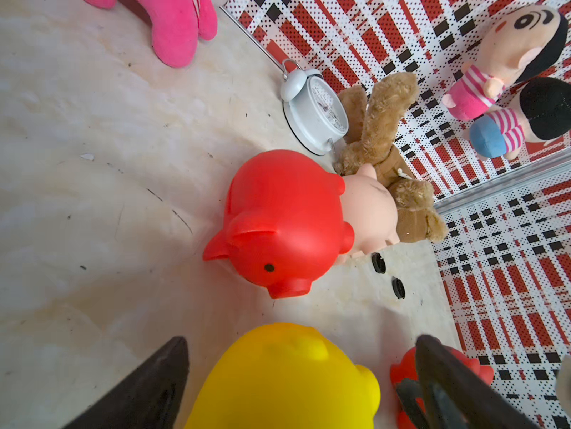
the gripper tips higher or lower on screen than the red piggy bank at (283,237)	Lower.
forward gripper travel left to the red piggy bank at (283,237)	80 millimetres.
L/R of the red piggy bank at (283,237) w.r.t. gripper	Left.
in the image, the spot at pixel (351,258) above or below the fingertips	Above.
